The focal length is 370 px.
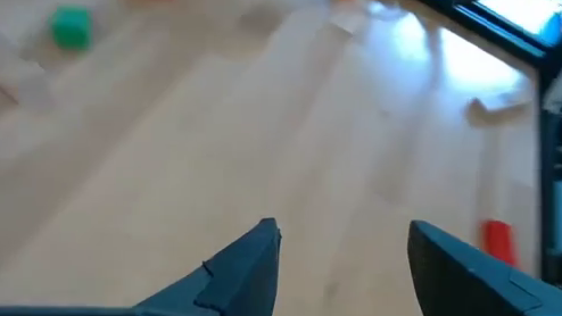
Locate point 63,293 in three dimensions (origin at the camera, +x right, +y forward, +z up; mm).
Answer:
(-162, 280, -102)

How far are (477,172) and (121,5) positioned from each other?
498 millimetres

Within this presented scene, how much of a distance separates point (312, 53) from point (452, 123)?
0.224m

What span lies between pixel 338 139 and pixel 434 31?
351 millimetres

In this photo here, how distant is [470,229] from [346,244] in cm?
17.0

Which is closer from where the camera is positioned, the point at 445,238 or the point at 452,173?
the point at 445,238

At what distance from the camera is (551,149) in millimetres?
547

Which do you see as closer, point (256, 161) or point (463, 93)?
point (256, 161)

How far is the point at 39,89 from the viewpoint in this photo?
361mm

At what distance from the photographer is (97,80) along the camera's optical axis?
39.4cm

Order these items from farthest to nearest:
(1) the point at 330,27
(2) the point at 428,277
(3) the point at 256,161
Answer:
1. (1) the point at 330,27
2. (3) the point at 256,161
3. (2) the point at 428,277

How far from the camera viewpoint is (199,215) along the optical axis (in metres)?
0.342

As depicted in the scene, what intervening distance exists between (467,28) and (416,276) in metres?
0.726

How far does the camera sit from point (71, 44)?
15.94 inches

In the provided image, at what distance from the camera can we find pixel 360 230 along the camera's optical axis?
0.378 meters

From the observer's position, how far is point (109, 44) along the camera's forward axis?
16.70 inches

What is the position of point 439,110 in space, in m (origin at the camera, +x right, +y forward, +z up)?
(0.232, 0.526, 0.069)

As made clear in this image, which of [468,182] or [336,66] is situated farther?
[336,66]

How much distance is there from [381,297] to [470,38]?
54.9 cm

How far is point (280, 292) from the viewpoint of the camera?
32.2 cm

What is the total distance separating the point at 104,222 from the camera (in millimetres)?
317

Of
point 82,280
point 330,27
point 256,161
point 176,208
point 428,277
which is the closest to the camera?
point 428,277

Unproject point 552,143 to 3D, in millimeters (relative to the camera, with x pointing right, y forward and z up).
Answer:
(435, 557, 24)
